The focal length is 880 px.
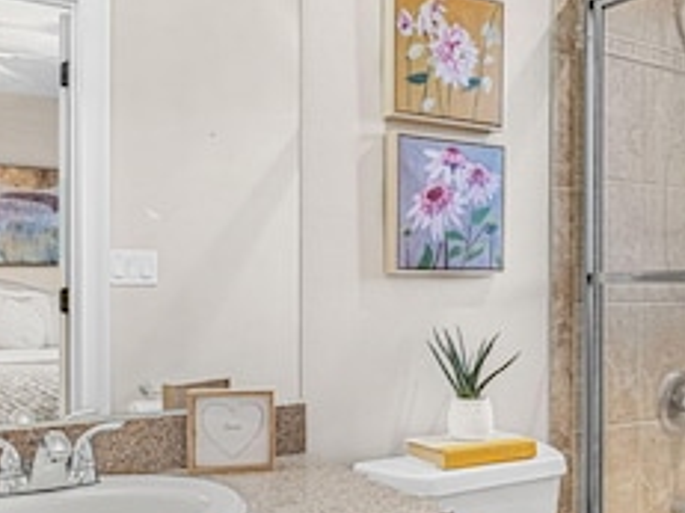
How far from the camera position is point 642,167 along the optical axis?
2250 mm

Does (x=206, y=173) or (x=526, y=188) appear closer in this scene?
(x=206, y=173)

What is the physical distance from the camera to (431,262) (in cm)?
208

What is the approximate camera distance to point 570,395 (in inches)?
90.8

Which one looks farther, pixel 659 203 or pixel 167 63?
pixel 659 203

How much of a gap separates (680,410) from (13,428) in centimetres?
156

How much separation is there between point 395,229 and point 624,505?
0.98 metres

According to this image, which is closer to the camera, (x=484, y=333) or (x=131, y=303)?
(x=131, y=303)

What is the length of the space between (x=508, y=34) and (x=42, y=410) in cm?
141

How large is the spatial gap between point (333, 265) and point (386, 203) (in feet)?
0.64

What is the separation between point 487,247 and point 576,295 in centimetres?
35

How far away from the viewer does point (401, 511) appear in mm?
1402

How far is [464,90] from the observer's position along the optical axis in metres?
2.12

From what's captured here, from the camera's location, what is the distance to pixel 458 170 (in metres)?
2.13

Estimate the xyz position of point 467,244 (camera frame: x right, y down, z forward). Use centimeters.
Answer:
(32, -3, 213)

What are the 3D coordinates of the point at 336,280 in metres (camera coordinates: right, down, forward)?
(0.00, 0.06, 2.00)

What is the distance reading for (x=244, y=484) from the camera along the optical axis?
1.65 meters

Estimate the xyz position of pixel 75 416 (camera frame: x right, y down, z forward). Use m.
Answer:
(-0.48, 0.30, 1.72)

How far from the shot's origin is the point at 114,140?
5.82 ft

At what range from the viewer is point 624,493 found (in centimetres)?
224

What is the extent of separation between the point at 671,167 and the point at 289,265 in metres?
1.03
